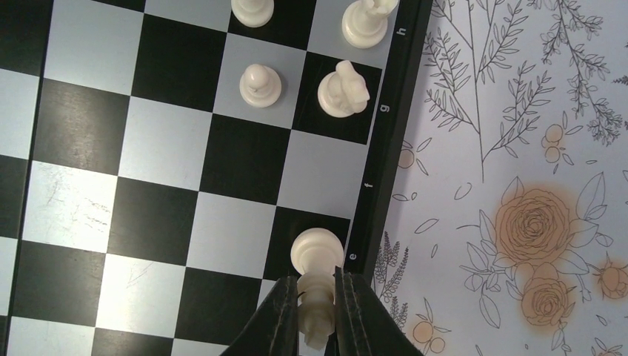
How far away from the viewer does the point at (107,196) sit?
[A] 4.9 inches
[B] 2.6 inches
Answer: [A]
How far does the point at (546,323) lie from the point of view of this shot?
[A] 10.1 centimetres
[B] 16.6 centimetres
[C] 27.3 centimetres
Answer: [B]
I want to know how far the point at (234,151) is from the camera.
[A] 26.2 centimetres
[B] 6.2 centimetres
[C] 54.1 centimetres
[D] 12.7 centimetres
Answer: [D]
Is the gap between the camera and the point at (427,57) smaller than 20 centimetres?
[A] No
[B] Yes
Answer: [B]
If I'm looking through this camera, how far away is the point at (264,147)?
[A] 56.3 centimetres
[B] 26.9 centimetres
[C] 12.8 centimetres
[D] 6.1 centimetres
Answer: [C]
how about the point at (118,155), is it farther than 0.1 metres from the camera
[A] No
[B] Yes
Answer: [B]
